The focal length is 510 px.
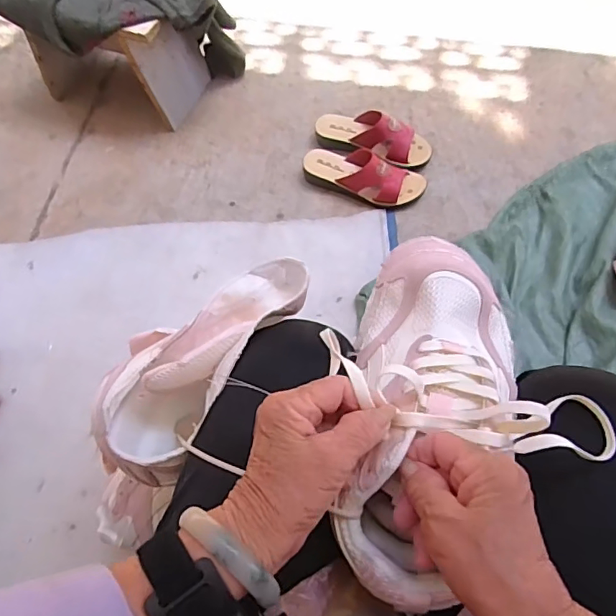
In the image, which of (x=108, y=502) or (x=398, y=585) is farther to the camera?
(x=108, y=502)

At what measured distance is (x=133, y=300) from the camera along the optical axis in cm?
88.9

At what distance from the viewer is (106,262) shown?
926mm

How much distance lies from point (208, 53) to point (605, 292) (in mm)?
923

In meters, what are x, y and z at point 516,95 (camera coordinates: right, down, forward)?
(0.449, -0.457, 1.100)

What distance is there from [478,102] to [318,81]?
1.140 ft

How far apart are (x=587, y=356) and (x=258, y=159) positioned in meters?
0.70

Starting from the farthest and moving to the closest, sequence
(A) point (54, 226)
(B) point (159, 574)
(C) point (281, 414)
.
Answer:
(A) point (54, 226), (C) point (281, 414), (B) point (159, 574)

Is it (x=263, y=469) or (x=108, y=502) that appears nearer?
(x=263, y=469)

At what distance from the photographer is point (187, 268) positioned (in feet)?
2.99

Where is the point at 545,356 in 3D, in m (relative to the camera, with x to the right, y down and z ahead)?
(0.391, 0.080, 0.842)

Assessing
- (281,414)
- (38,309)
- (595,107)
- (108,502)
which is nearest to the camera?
(281,414)

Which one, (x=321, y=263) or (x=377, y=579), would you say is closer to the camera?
(x=377, y=579)

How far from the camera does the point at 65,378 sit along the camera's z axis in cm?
83.3

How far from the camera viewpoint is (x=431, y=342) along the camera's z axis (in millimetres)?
352

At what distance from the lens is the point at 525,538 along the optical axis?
9.70 inches

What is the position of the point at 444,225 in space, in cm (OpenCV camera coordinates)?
(25.4, -15.4, 94.8)

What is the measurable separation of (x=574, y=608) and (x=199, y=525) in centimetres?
18.4

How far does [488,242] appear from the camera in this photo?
2.953ft

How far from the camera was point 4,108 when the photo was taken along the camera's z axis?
3.682ft

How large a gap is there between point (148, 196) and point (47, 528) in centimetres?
59.5

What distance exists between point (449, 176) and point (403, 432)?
0.81 meters

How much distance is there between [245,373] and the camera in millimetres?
399
